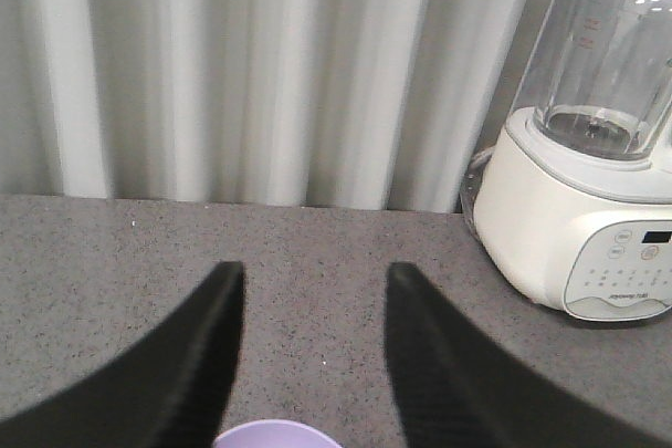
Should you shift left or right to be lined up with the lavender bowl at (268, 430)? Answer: left
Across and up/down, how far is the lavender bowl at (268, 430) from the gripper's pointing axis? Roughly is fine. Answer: left by 3 cm; down by 26 cm
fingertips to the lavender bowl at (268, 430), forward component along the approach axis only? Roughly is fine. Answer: ~21 cm
